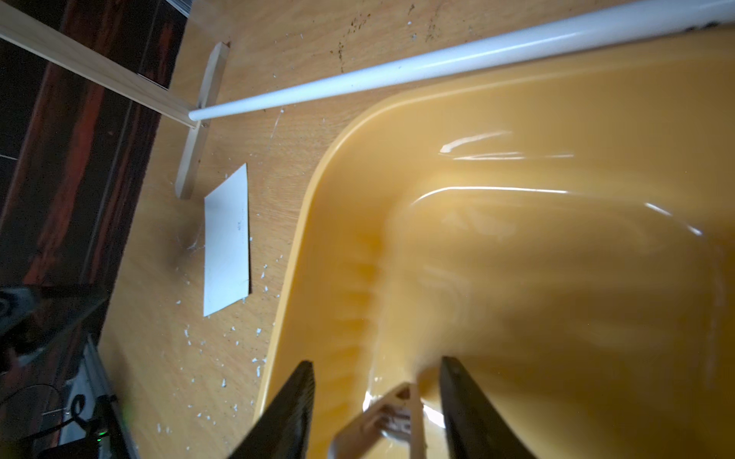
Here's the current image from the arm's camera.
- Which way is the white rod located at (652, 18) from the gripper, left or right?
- right
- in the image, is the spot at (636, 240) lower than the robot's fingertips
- No.
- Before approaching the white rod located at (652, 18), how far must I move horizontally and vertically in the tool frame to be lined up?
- 10.9 centimeters to the right / 11.2 centimeters up.
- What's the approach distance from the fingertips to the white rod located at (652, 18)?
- About 6.3 centimeters.
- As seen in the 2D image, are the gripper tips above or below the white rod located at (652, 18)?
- Below.
